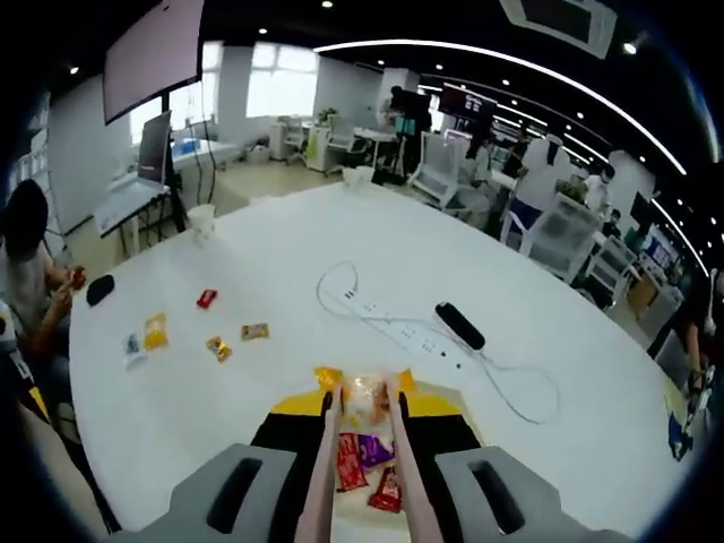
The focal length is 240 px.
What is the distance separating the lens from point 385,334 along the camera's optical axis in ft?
1.27

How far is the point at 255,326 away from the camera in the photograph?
34.8 centimetres

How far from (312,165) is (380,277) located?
12.449ft

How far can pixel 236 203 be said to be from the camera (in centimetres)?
245.8

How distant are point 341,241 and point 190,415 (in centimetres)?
49.5

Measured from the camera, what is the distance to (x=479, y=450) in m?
0.05

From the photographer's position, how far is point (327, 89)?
4.21 m

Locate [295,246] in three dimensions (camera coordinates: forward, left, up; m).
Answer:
(0.545, 0.163, 0.080)

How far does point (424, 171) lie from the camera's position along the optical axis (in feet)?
6.04

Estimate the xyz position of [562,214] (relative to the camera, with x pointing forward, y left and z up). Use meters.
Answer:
(1.017, -1.158, 0.385)

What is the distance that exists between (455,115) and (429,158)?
88.7 cm

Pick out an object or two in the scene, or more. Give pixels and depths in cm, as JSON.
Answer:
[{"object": "power strip", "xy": [407, 329], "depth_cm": 40.4}, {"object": "pale snack", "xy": [364, 396], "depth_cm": 12.1}, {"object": "tray", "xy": [444, 405], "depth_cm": 8.4}]

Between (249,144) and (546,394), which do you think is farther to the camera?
(249,144)

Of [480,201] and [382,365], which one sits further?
[480,201]

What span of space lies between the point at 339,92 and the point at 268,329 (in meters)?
6.11

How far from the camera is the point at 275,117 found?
12.672ft

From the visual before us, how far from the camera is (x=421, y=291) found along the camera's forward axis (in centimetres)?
48.8
